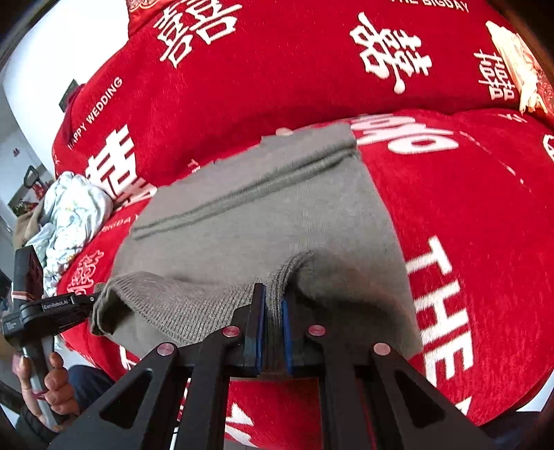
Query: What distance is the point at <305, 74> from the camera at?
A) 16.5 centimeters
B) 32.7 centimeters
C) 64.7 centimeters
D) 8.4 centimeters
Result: B)
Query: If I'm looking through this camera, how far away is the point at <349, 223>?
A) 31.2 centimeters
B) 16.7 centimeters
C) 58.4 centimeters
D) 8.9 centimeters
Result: B)
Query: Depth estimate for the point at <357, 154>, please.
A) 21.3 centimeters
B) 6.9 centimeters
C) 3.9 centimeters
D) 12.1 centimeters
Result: A)
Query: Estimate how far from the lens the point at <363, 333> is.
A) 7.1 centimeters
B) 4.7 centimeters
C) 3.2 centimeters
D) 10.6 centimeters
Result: D)
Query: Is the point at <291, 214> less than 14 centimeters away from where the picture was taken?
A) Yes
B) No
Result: B)
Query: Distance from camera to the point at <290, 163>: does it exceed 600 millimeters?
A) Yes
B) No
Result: B)
